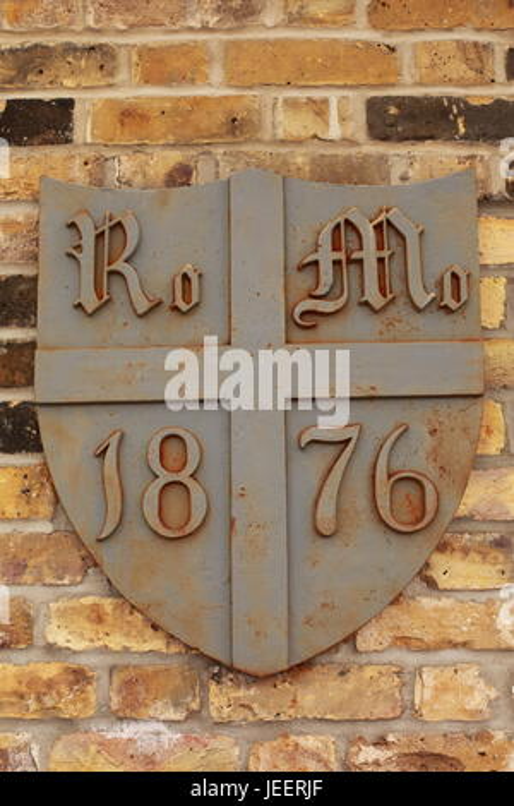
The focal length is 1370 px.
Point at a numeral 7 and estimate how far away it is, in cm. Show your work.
Position in the image: (333, 475)
Endpoints: (324, 535), (334, 429)
Apparent size = √((334 - 324)² + (535 - 429)²) = 106 px
Real size ≈ 12.0 cm
Distance = focal length × real size / apparent size = 1370 × 12.0 / 106 = 155.1 cm
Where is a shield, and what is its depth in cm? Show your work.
Position in the image: (259, 477)
Endpoints: (256, 673), (262, 172)
Apparent size = √((262 - 256)² + (673 - 172)²) = 501 px
Real size ≈ 57.1 cm
Distance = focal length × real size / apparent size = 1370 × 57.1 / 501 = 156.1 cm
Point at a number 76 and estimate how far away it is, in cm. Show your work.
Position in the image: (379, 481)
Endpoints: (300, 446), (436, 513)
Apparent size = √((436 - 300)² + (513 - 446)²) = 152 px
Real size ≈ 17.0 cm
Distance = focal length × real size / apparent size = 1370 × 17.0 / 152 = 153.2 cm
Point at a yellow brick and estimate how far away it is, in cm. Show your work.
Position in the image: (309, 695)
Endpoints: (209, 700), (400, 690)
Apparent size = √((400 - 209)² + (700 - 690)²) = 191 px
Real size ≈ 21.6 cm
Distance = focal length × real size / apparent size = 1370 × 21.6 / 191 = 154.9 cm
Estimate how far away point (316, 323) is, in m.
1.569
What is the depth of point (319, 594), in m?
1.532
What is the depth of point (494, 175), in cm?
162.5
